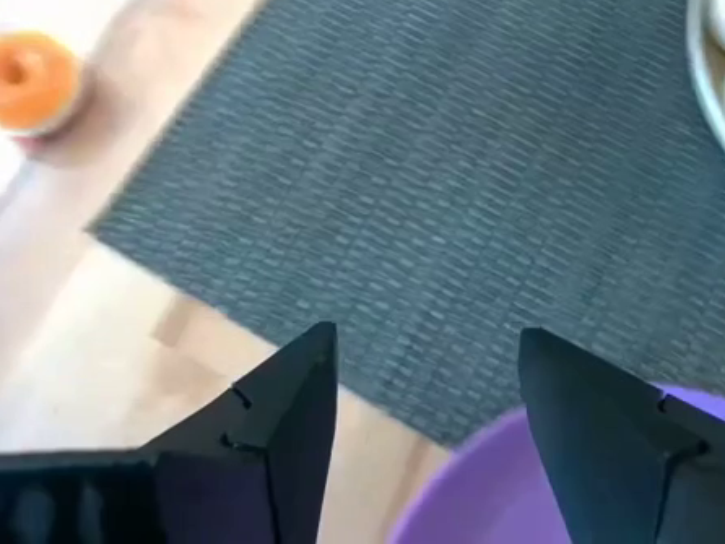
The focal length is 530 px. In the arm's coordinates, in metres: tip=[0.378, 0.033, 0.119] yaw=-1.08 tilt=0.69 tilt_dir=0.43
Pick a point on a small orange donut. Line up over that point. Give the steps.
Small orange donut: pixel (23, 80)
Spot straight below the gripper: (401, 394)
Gap right in the picture ≈ -0.166 m
Gap up in the picture ≈ 0.132 m
Picture right, in the arm's axes = (cos(yaw), sin(yaw)) = (cos(-1.08), sin(-1.08)) = (0.471, -0.882)
Picture up, in the arm's axes = (-sin(yaw), cos(yaw)) = (0.882, 0.471)
Move = gap right × picture right + gap up × picture up = -0.166 × (0.471, -0.882) + 0.132 × (0.882, 0.471) = (0.038, 0.209) m
Goal = tip + move = (0.378, 0.033) + (0.038, 0.209) = (0.416, 0.242) m
Length of the move = √(0.038² + 0.209²) = 0.212 m
Lined up before the move (within 0.02 m)? 0.212 ≥ 0.02, so no
